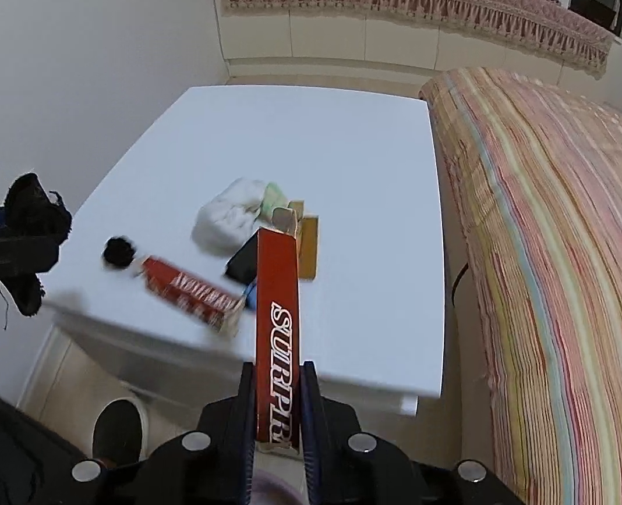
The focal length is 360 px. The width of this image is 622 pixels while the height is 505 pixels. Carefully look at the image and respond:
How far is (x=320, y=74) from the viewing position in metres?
1.635

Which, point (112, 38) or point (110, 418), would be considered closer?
point (110, 418)

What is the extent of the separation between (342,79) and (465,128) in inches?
45.18

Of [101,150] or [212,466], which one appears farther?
[101,150]

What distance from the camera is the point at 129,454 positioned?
20.50 inches

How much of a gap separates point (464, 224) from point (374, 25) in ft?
4.210

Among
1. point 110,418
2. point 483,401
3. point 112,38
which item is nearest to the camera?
point 483,401

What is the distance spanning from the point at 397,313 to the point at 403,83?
66.24 inches

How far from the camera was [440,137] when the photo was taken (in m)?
0.721

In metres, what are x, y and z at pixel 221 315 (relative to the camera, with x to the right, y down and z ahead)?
(-0.056, 0.039, 0.217)

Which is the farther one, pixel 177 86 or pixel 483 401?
pixel 177 86

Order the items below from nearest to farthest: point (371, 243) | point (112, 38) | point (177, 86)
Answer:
point (371, 243), point (112, 38), point (177, 86)

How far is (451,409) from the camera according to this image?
622mm

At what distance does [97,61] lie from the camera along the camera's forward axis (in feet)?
2.347

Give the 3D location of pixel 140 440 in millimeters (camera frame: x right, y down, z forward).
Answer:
(-324, 359, 560)

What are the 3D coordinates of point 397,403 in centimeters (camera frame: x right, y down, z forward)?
(6.4, 10.7, 23.6)

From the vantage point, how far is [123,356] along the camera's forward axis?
0.938ft

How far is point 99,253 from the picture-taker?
27.1 cm

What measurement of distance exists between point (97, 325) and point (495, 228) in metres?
0.502

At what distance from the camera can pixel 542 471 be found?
242mm

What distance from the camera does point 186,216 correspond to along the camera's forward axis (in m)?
0.296

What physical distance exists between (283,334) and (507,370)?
1.118ft

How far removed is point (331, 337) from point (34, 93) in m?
0.776
